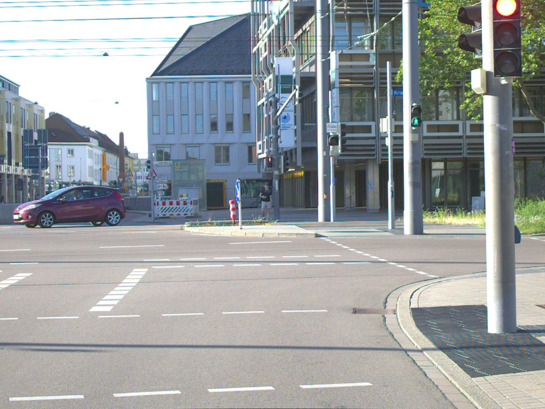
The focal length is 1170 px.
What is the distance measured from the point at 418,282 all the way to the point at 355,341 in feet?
22.0

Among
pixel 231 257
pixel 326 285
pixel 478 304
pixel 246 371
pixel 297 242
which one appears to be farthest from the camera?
pixel 297 242

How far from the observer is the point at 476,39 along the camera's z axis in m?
60.2

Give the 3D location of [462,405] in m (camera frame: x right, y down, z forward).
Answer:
(1.32, 1.38, 8.12)

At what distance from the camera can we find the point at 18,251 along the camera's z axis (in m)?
25.0

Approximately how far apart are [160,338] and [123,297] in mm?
4012

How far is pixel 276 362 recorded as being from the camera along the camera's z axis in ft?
32.1

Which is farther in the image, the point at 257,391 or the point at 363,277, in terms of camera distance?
the point at 363,277

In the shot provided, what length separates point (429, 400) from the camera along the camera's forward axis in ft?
26.8

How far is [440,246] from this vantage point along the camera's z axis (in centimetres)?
2533

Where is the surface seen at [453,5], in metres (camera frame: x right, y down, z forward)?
(8.86, -9.68, 57.14)

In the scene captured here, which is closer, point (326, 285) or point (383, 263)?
point (326, 285)

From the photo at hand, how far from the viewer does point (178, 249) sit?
81.9 ft

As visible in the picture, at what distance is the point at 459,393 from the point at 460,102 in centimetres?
6040

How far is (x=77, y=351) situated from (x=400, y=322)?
3.86 meters

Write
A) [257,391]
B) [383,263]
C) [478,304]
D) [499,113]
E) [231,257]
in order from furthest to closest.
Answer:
[499,113], [231,257], [383,263], [478,304], [257,391]

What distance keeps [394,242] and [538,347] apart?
1594 centimetres

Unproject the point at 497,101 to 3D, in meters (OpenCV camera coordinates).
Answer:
(11.91, -5.41, 61.83)

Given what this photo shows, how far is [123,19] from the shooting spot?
121 feet

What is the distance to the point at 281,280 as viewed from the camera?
59.9ft

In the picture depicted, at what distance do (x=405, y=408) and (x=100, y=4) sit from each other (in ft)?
91.0

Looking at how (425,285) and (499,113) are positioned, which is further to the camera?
(499,113)

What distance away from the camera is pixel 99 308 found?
1393cm
